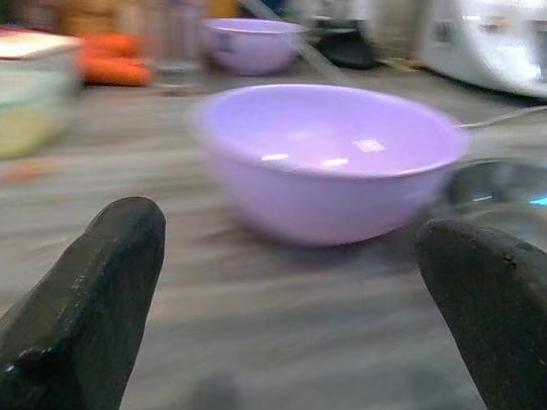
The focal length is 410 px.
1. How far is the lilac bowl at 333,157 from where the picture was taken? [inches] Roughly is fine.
It's roughly 11 in from the lens.
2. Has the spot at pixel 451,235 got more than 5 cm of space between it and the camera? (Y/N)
Y
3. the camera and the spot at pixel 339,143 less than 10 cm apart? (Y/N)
N
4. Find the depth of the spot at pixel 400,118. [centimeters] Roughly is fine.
The camera is 26 cm from the spot at pixel 400,118.
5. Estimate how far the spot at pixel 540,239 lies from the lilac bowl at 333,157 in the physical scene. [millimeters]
Roughly 133 mm.
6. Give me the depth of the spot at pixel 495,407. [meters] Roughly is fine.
Maybe 0.08 m.
